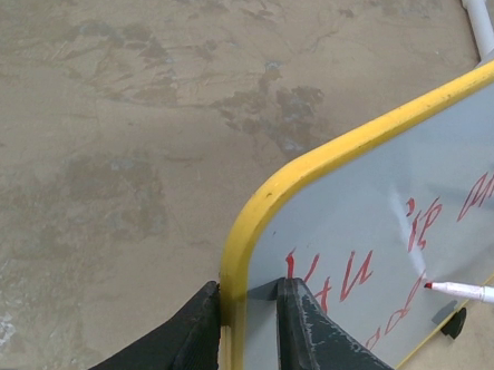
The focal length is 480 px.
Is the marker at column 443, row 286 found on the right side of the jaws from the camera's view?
yes
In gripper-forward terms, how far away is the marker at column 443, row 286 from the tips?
about 8.3cm
